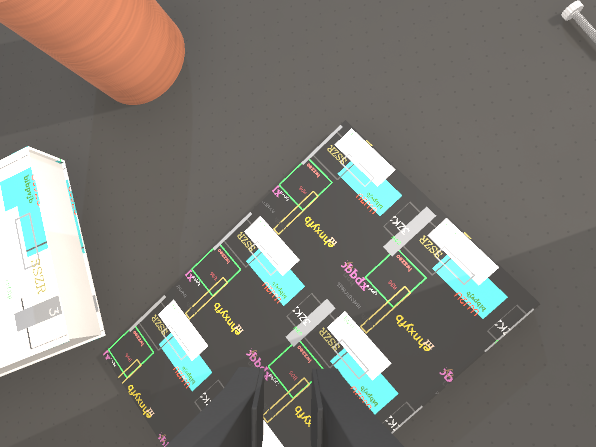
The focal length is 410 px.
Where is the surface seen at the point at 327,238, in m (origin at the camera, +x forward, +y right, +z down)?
(0.226, 0.016, 0.008)

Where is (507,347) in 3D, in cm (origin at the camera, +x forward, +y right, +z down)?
(21.0, 10.7, 6.3)

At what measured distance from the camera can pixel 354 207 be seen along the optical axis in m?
0.226

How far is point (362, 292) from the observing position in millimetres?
217

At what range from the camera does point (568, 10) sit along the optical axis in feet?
0.728

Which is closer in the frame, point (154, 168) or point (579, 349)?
point (579, 349)

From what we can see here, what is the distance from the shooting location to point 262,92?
266mm

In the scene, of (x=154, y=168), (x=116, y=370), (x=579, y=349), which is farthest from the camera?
(x=154, y=168)

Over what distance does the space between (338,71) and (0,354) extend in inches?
10.49

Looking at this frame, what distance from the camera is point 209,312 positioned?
0.773 ft

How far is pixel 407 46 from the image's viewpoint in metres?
0.248

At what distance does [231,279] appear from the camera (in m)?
0.236

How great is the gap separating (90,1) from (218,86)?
0.087 meters

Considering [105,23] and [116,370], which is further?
[116,370]

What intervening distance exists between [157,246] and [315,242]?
0.354 feet

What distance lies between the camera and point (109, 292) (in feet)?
0.884

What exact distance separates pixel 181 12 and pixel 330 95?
129 millimetres
